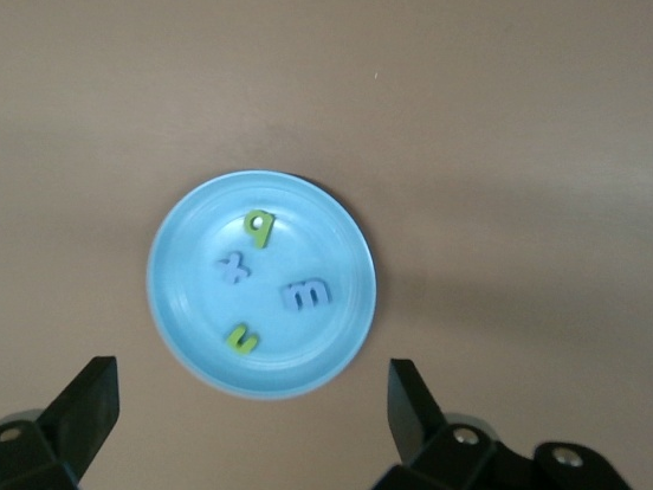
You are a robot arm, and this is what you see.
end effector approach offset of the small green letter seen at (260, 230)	246 mm
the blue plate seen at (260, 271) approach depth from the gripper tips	249 mm
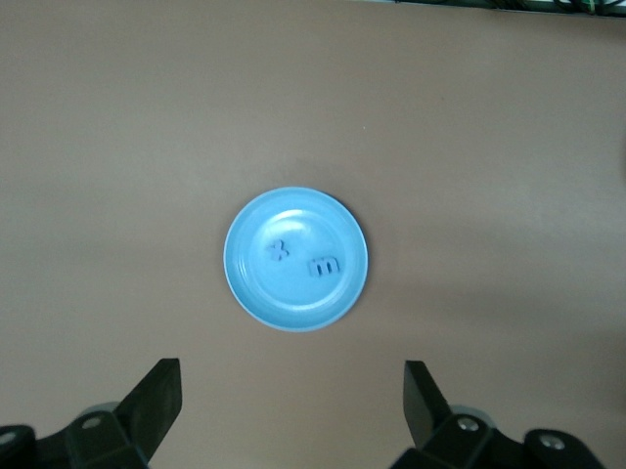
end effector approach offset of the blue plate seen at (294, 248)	377 mm
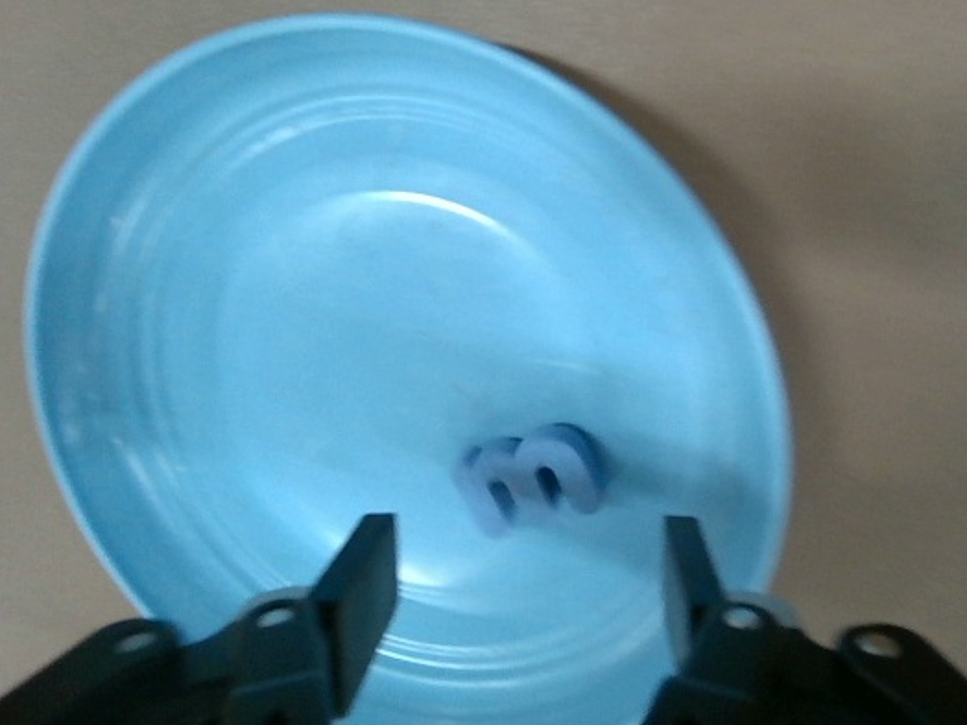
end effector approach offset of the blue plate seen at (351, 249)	25 mm
